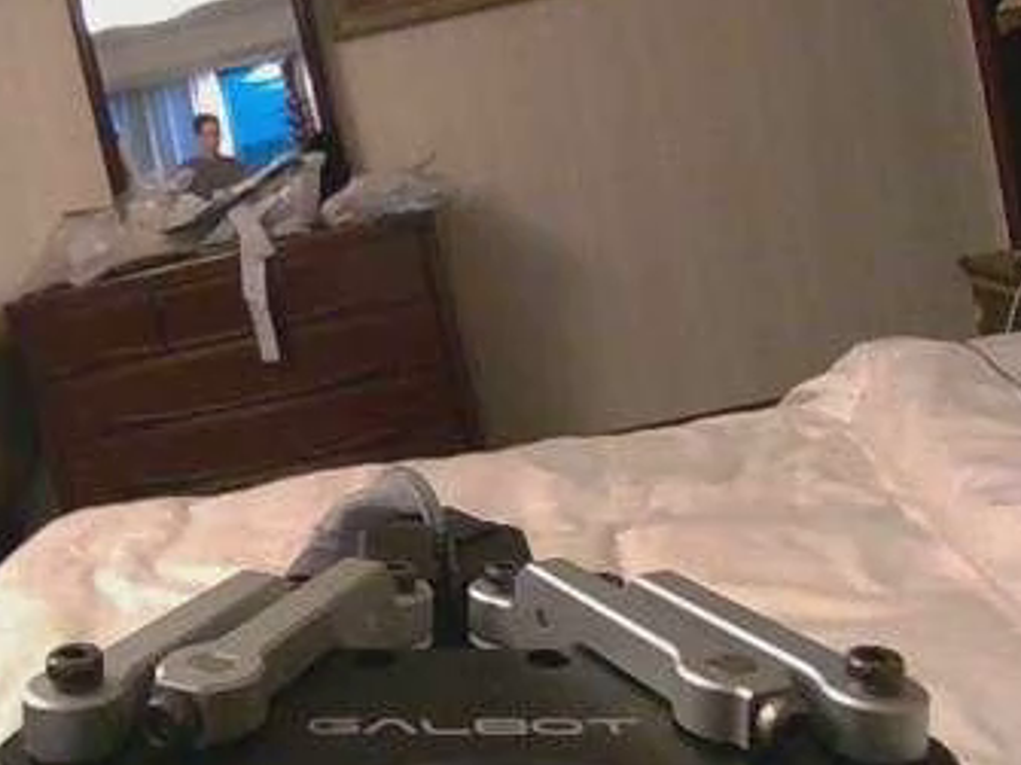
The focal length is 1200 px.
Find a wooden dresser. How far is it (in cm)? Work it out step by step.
Pixel: (160, 400)
Edges: (37, 407), (454, 329)
Apparent size = √((454 - 37)² + (407 - 329)²) = 424 px
True size ≈ 114.5 cm
Depth = focal length × true size / apparent size = 1200 × 114.5 / 424 = 324.1 cm
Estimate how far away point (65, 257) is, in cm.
325.8
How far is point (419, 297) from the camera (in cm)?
310.5
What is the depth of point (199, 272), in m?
3.149
